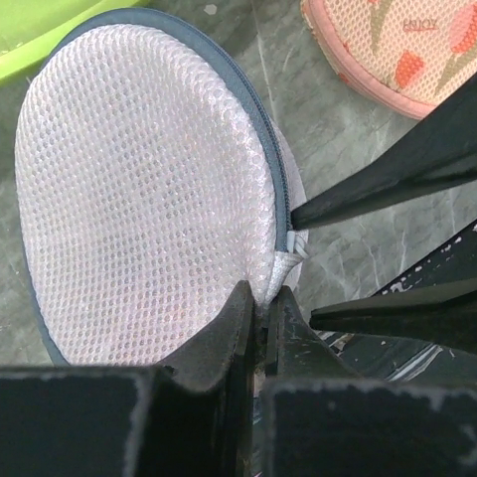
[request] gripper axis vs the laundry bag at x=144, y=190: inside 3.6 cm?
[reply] no
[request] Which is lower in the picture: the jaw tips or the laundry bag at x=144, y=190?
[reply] the jaw tips
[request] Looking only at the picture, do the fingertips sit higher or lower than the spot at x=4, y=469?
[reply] higher
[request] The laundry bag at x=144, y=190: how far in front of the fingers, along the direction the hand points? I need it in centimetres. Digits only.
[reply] 3.8
